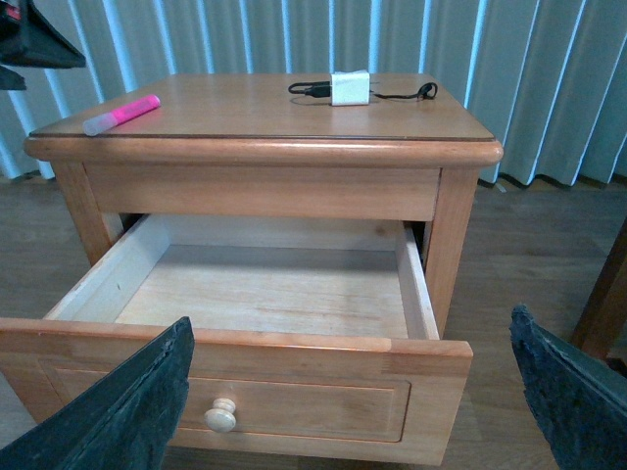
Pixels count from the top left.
* **lens-to-small white adapter at column 349, row 88 distance:** 0.49 m
* **the surface at column 92, row 255/the drawer at column 235, row 343 farther from lens:** the surface at column 92, row 255
* **the surface at column 197, row 19 z distance from camera:** 1.28 m
